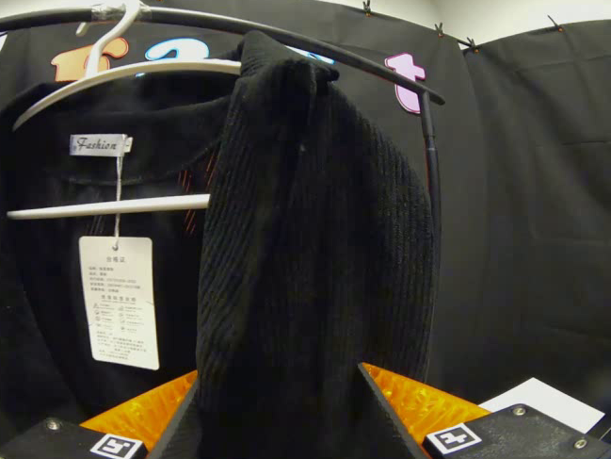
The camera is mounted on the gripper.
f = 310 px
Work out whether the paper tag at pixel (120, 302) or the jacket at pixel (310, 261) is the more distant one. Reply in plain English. Comparing the paper tag at pixel (120, 302) with the jacket at pixel (310, 261), the object at greater depth is the paper tag.
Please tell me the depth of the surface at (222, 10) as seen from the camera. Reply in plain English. The surface at (222, 10) has a depth from the camera of 79.7 cm.
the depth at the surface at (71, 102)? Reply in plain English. The estimated depth of the surface at (71, 102) from the camera is 14.1 cm.
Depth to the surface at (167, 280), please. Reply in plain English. Measured from the camera, the surface at (167, 280) is 15.6 cm away.
